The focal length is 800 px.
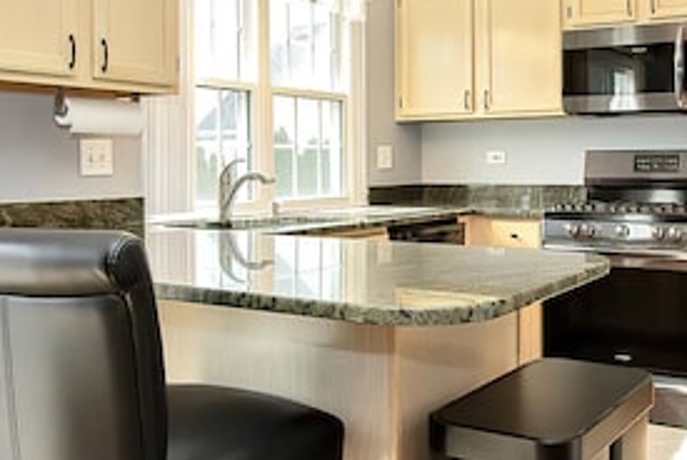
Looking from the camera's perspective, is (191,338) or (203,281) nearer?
(203,281)

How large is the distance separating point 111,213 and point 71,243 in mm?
2081

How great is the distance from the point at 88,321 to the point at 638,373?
115 cm

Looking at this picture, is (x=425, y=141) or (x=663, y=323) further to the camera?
(x=425, y=141)

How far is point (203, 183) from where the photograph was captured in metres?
3.61

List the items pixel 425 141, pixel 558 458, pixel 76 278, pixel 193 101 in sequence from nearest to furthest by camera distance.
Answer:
pixel 76 278 → pixel 558 458 → pixel 193 101 → pixel 425 141

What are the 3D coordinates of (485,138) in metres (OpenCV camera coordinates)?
(0.88, -0.56, 4.82)

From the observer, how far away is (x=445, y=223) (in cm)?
404

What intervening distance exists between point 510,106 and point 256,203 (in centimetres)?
152

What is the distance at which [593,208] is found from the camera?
3900mm

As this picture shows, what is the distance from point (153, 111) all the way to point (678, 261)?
2357 mm

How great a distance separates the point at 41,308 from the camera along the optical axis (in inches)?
46.5

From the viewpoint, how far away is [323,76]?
4280mm

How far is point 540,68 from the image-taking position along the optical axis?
4181 millimetres

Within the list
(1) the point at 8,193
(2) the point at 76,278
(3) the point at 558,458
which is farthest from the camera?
(1) the point at 8,193

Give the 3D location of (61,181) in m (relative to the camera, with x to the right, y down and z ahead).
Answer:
(-0.98, -0.18, 2.95)

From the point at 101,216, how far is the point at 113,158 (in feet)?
0.73

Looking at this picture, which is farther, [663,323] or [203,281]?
[663,323]

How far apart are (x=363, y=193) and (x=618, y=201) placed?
142cm

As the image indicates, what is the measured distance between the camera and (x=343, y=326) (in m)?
1.56

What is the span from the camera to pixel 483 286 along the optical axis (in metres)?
1.38

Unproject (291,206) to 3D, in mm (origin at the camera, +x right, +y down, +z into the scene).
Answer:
(-250, -126, 4074)

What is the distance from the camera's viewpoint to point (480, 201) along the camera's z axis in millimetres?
4863
